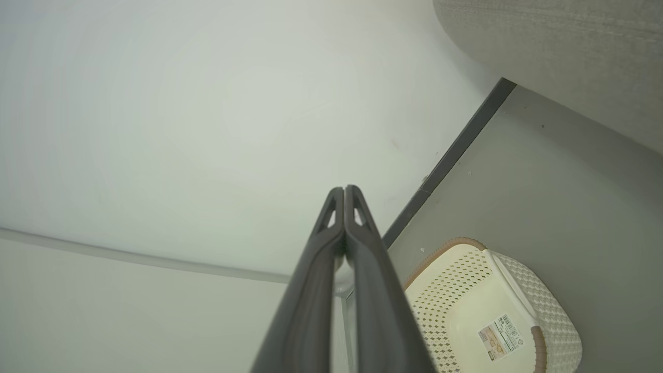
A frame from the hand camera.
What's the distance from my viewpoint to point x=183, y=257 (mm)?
793 millimetres
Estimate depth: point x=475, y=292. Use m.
0.52 metres
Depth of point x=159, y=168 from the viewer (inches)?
23 inches
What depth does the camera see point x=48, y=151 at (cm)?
53 centimetres
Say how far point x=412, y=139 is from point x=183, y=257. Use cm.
76 centimetres
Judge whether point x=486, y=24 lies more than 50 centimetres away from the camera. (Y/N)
N
